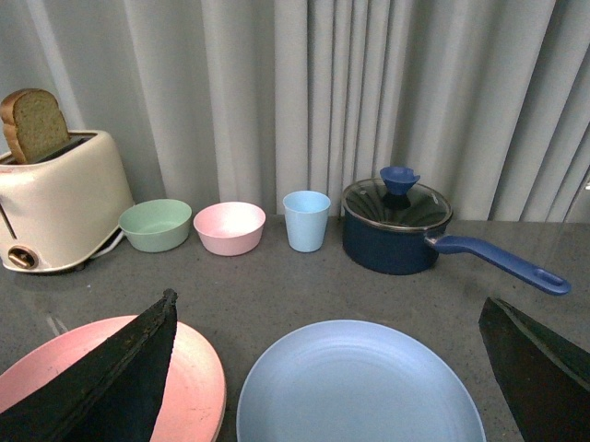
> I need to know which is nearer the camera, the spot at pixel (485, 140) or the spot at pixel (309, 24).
the spot at pixel (309, 24)
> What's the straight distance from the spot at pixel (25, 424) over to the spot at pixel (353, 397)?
363 mm
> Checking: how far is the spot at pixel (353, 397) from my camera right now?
375 mm
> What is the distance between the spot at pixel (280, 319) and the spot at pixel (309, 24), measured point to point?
421 mm
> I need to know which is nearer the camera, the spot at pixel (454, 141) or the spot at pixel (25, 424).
the spot at pixel (25, 424)
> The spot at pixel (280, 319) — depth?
475 mm
